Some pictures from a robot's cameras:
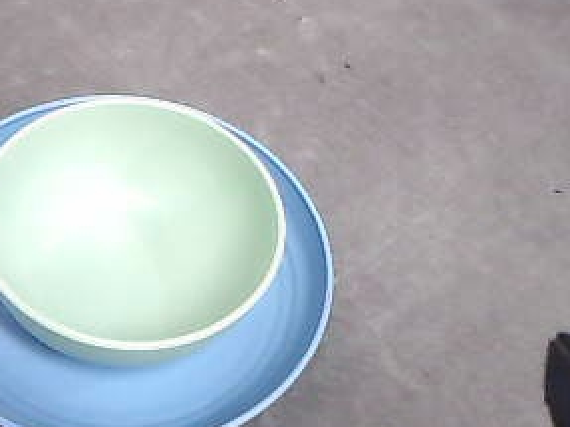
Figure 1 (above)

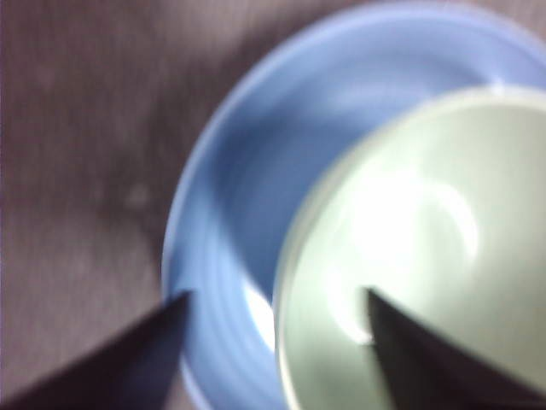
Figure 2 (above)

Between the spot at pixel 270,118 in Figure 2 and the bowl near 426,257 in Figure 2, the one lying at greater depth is the bowl near 426,257 in Figure 2.
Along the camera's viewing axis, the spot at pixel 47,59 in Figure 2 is 141 mm out.
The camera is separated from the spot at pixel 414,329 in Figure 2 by 91 mm.
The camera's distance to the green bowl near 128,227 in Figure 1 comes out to 459 mm.
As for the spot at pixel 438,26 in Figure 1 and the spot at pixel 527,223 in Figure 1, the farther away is the spot at pixel 438,26 in Figure 1.
